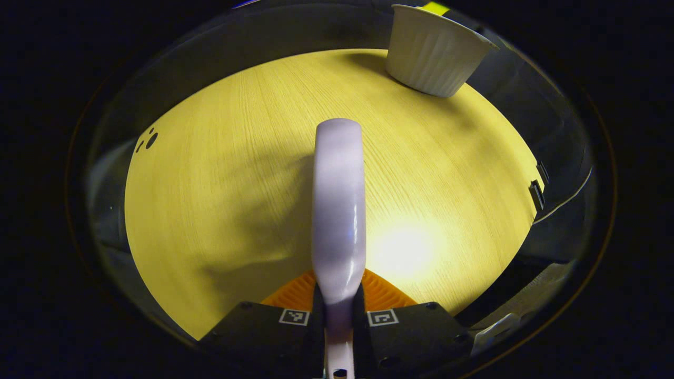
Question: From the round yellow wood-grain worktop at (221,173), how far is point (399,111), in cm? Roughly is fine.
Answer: The distance is about 28 centimeters.

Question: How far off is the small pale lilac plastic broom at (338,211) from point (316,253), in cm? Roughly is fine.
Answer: Best guess: 4 centimeters.

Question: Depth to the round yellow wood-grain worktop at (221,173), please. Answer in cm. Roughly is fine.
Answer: I'd estimate 17 centimeters.

